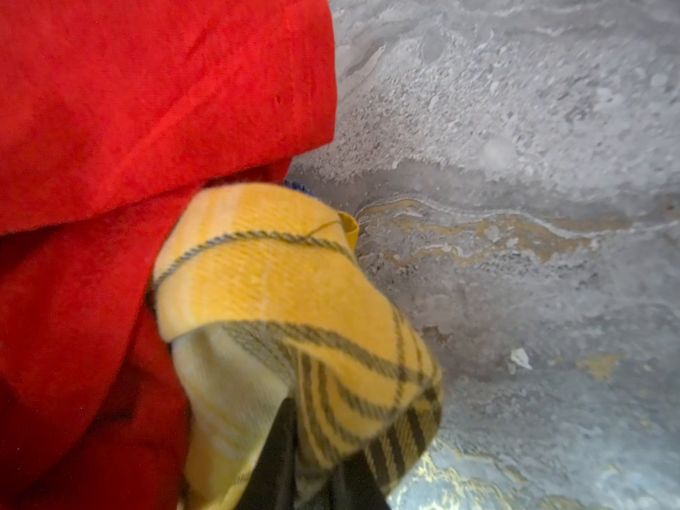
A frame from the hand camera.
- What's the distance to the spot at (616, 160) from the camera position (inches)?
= 4.1
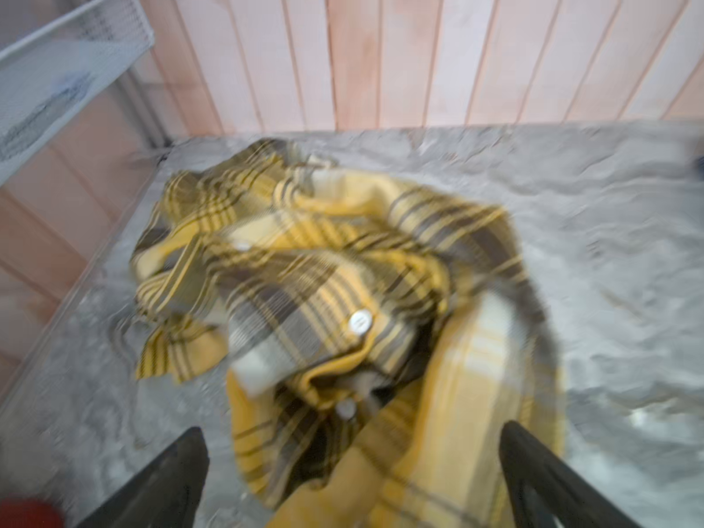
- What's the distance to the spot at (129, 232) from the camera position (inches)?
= 13.6
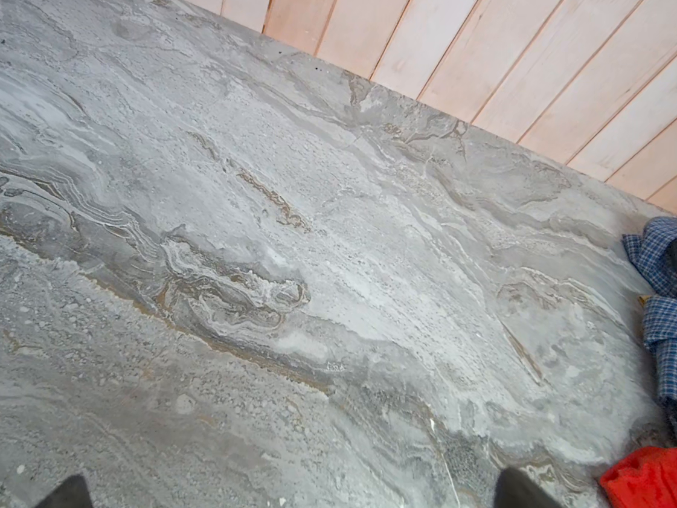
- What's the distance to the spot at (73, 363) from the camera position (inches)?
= 7.8
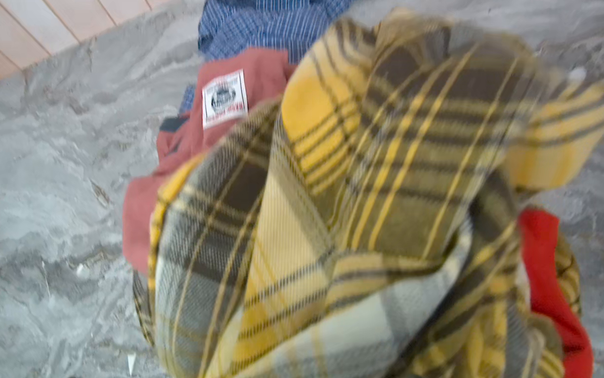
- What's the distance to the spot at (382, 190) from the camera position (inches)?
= 5.0
